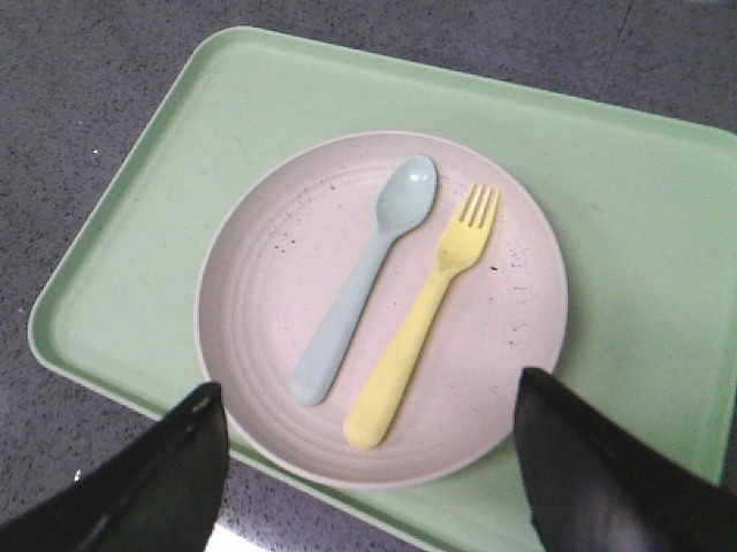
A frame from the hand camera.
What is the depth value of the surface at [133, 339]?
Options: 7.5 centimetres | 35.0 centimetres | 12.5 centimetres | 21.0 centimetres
35.0 centimetres
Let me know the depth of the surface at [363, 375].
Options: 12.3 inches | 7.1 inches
12.3 inches
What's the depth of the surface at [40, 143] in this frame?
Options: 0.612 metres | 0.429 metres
0.429 metres
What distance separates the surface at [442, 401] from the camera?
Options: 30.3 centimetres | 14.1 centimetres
30.3 centimetres
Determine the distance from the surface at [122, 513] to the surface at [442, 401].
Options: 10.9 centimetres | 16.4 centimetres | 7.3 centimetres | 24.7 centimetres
24.7 centimetres
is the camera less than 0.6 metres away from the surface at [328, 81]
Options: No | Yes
Yes
